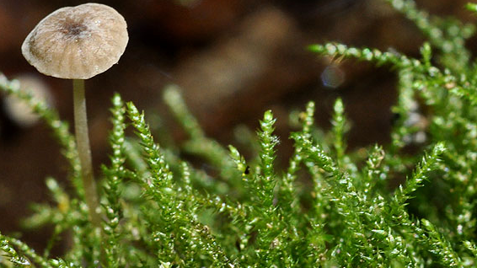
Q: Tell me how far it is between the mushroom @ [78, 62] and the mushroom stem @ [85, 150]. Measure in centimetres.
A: 1.3 centimetres
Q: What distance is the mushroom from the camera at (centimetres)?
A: 8.9 centimetres
